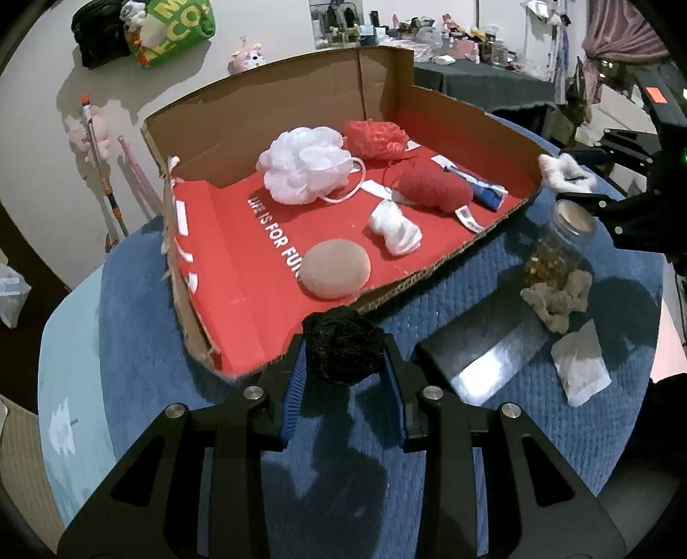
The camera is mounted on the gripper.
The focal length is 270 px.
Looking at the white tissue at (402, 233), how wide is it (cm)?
2.5 cm.
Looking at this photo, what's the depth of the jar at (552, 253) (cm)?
15.4 cm.
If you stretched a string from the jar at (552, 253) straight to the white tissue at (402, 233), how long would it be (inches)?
4.9 in.
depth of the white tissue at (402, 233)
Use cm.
20.1 cm.
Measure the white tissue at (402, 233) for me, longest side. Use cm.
4.7 cm.
